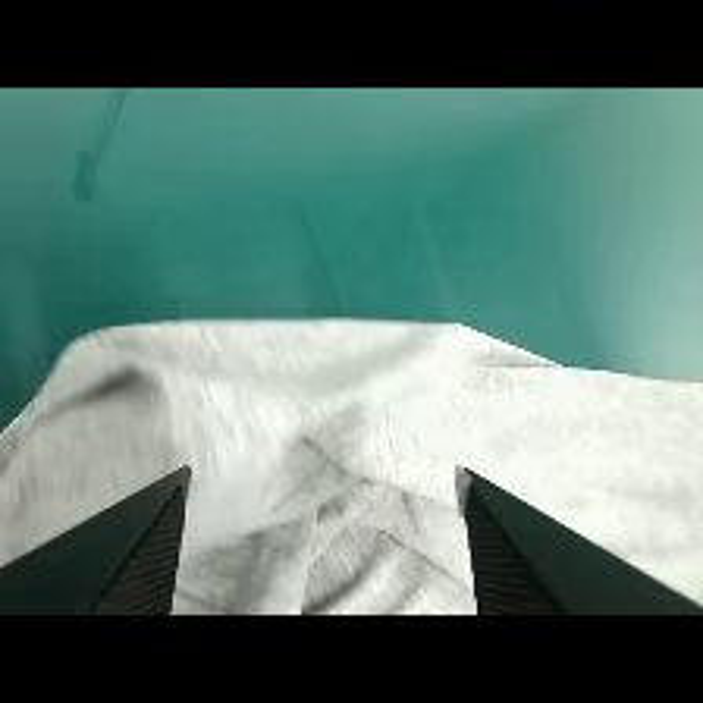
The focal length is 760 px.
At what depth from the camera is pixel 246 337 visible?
30.4cm

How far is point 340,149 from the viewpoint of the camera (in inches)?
14.31

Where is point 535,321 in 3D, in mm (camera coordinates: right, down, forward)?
(106, -22, 387)

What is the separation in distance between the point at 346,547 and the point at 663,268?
26.5 centimetres

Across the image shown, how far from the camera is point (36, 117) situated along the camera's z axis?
304 mm

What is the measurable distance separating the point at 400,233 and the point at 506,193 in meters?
0.077

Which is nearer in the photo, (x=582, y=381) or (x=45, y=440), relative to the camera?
(x=45, y=440)

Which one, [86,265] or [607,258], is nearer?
[86,265]

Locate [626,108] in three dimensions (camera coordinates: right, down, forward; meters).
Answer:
(0.183, -0.157, 0.462)

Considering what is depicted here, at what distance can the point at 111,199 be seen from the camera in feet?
1.009

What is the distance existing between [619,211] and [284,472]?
0.268 meters

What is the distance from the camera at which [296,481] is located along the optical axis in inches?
11.62

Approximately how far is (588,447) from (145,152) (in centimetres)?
25.0

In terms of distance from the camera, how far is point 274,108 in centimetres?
35.4

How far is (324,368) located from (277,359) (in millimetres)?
21

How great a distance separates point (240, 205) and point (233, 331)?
0.209ft

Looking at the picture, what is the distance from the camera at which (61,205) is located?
0.298 metres

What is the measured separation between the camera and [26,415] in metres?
0.261

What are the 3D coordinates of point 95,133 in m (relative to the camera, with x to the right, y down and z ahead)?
(-0.096, -0.096, 0.312)

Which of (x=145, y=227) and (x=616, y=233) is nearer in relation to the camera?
(x=145, y=227)

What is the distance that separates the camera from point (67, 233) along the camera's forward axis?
0.970 feet
